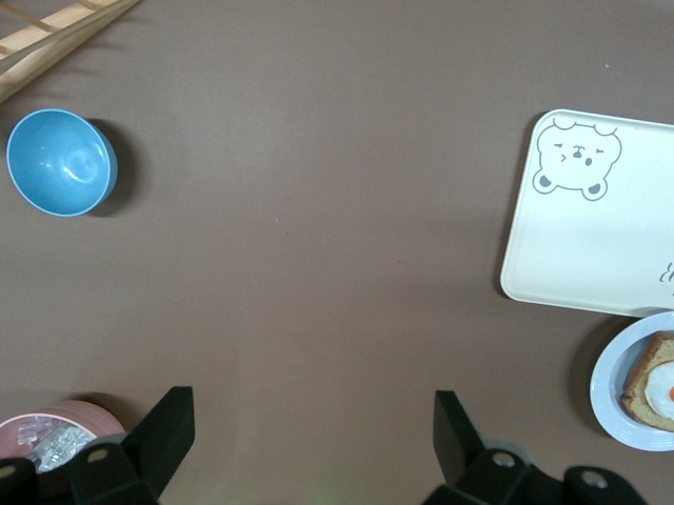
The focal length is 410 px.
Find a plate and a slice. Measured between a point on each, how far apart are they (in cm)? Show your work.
Plate: pixel (591, 241), depth ≈ 57.3 cm
Slice: pixel (647, 399), depth ≈ 56.7 cm
Offset across the image ≈ 23.4 cm
Depth offset = 57.3 - 56.7 = 0.6 cm
Total distance = √(offset across the image² + depth offset²) = √(23.4² + 0.6²) = 23.4 cm
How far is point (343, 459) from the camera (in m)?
0.652
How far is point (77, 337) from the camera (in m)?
0.621
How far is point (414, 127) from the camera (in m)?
0.551
